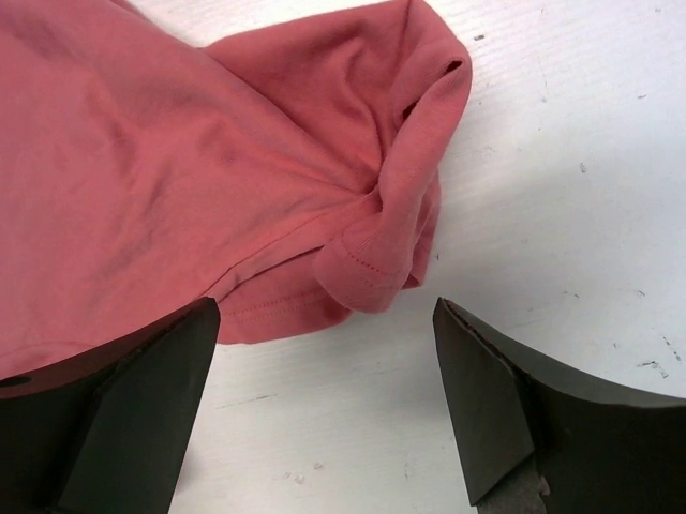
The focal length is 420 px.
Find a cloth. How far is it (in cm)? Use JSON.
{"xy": [251, 171], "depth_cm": 20.3}
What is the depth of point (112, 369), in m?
0.08
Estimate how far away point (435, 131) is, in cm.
15.6
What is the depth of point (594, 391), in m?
0.07
